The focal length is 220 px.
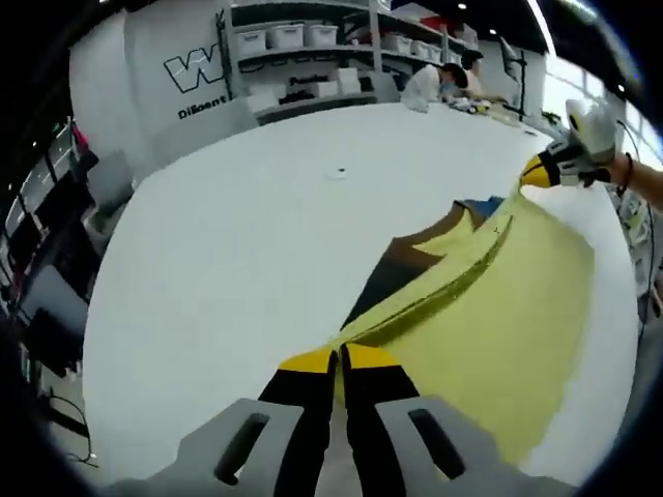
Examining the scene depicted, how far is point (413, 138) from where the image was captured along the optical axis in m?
0.362

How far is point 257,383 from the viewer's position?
131 mm

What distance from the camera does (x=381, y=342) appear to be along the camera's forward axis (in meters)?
0.132

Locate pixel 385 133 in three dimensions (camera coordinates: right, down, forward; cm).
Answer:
(10.1, -24.0, 40.1)

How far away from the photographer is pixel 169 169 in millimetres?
690

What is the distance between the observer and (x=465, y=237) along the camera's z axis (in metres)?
0.183

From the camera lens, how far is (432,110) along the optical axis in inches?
19.96

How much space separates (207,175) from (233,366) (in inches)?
20.13

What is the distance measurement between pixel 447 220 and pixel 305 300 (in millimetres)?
157

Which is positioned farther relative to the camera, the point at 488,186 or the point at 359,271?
the point at 488,186

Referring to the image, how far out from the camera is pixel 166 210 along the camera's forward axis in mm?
407

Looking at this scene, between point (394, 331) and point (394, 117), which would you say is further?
point (394, 117)

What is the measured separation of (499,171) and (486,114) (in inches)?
16.83

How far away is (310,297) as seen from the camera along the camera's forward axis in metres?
0.176

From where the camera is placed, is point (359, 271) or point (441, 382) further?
point (359, 271)

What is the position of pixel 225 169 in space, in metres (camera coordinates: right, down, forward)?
(-0.276, -0.198, 0.469)

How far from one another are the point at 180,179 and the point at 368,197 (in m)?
0.643

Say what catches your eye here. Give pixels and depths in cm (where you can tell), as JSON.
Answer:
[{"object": "person", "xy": [435, 81]}, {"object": "white tabletop", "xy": [238, 259], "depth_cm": 22.7}]
